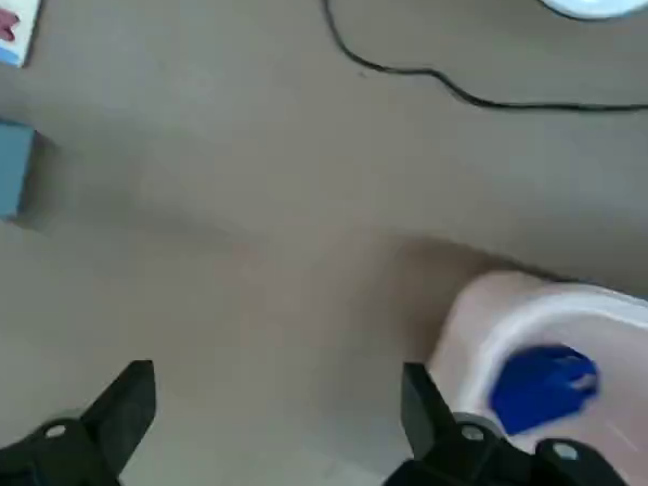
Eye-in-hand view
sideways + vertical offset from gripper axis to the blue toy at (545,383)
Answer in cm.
Right: 22.7 cm, down: 11.7 cm.
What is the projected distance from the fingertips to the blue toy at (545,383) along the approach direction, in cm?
21.7 cm.
